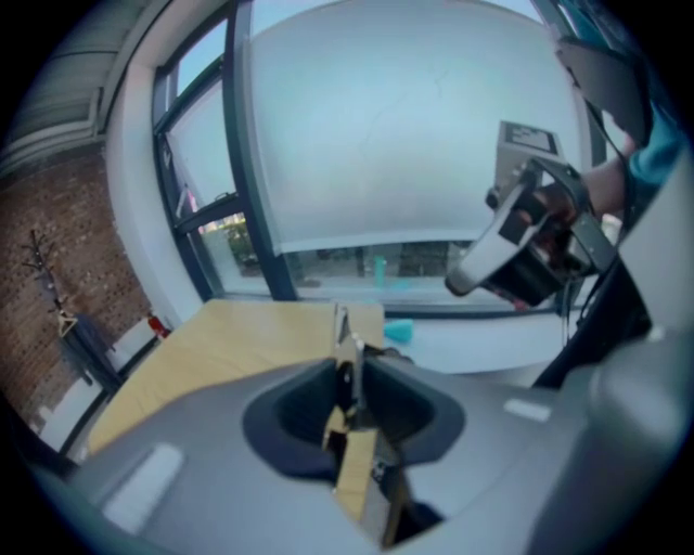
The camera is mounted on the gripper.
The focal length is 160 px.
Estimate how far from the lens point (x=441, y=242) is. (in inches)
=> 27.1 in
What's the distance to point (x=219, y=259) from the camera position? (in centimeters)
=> 117.6 cm
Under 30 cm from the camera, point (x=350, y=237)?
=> no
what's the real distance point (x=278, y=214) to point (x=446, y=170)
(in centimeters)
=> 78.4 cm
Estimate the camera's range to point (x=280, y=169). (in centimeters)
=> 65.2 cm
